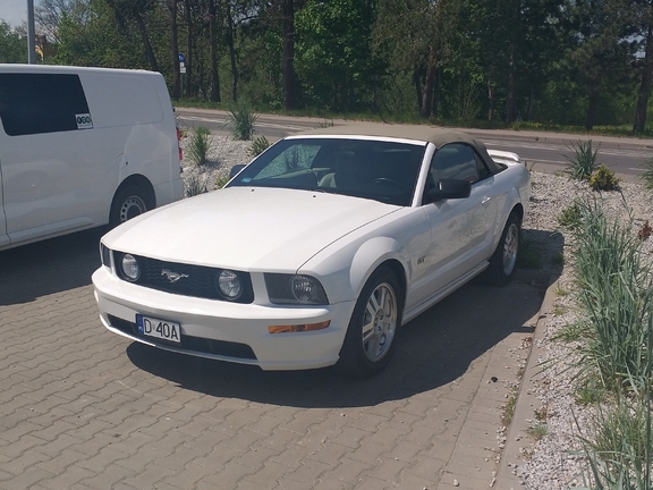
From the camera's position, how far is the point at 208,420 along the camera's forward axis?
15.7 ft

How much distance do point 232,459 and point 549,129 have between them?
32556 mm

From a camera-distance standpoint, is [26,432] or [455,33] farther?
[455,33]

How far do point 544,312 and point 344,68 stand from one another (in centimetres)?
4357

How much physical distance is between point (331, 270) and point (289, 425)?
3.17ft

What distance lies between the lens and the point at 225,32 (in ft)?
168

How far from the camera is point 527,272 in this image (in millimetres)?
8417

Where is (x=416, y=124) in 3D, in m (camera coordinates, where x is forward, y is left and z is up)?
(36.26, -4.11, 5.50)

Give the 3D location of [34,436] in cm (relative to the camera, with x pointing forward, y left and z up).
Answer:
(449, 166, -108)

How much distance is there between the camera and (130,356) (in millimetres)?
5769

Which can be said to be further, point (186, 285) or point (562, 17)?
point (562, 17)

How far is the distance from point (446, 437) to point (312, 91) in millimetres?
47816

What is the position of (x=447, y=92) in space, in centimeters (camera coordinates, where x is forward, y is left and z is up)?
(5082, -771, 974)

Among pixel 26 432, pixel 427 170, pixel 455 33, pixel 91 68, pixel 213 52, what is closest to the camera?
pixel 26 432

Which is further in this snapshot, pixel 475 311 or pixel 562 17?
pixel 562 17

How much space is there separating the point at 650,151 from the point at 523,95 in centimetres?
2431

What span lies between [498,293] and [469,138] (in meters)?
1.55

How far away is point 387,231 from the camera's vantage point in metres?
5.46

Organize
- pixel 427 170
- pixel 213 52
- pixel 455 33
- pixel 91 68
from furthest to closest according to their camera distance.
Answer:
pixel 213 52, pixel 455 33, pixel 91 68, pixel 427 170

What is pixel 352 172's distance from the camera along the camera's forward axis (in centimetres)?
640

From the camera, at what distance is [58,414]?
479cm

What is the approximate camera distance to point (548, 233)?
9586mm

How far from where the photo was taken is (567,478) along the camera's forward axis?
3.82 metres
